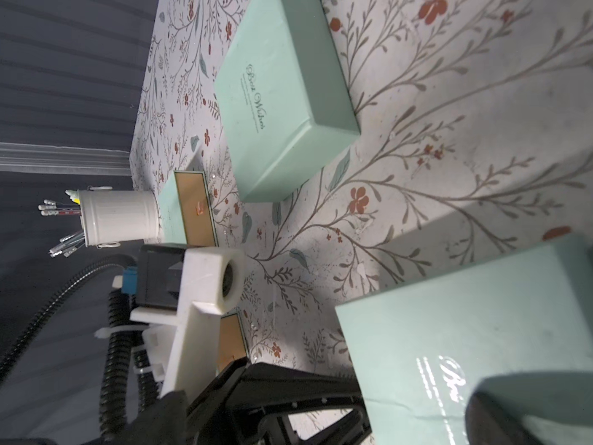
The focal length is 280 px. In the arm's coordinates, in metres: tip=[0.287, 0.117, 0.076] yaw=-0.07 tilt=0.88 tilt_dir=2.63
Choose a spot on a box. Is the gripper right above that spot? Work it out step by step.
Box: pixel (280, 87)
Spot straight below the gripper: (389, 371)
Error right in the picture ≈ -0.075 m
Error up in the picture ≈ 0.122 m
Picture right, in the arm's axes = (cos(yaw), sin(yaw)) = (cos(-0.07), sin(-0.07)) = (0.998, -0.070)
Picture up, in the arm's axes = (-sin(yaw), cos(yaw)) = (0.070, 0.998)
Move = error right × picture right + error up × picture up = -0.075 × (0.998, -0.070) + 0.122 × (0.070, 0.998) = (-0.066, 0.127) m
New position = tip + move = (0.287, 0.117) + (-0.066, 0.127) = (0.221, 0.244) m
Distance to move = √((-0.066)² + 0.127²) = 0.143 m
Lined up (within 0.02 m)? 0.143 ≥ 0.02, so no
